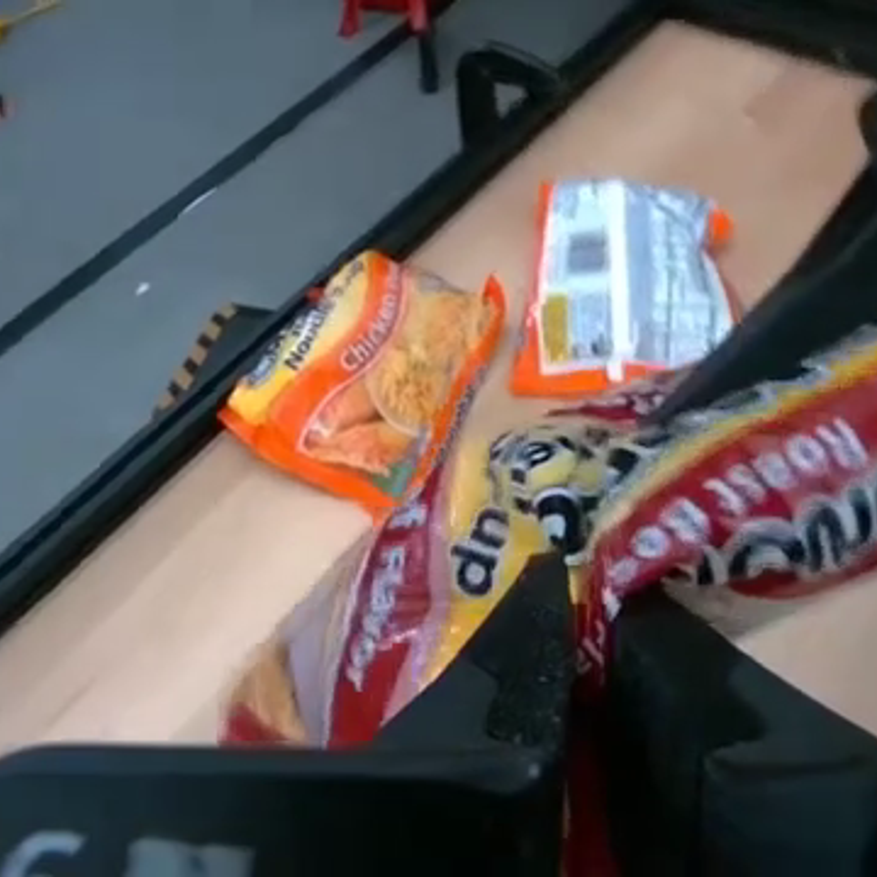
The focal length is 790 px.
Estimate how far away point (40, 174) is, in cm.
193.2
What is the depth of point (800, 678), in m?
0.320
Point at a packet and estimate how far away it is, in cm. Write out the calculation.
Pixel: (347, 400)
Edge pixels: (302, 478), (424, 273)
Apparent span = √((424 − 302)² + (478 − 273)²) = 239 px
True span ≈ 12.0 cm
Distance from the camera = focal length × true span / apparent span = 790 × 12.0 / 239 = 39.7 cm
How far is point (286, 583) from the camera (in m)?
0.355
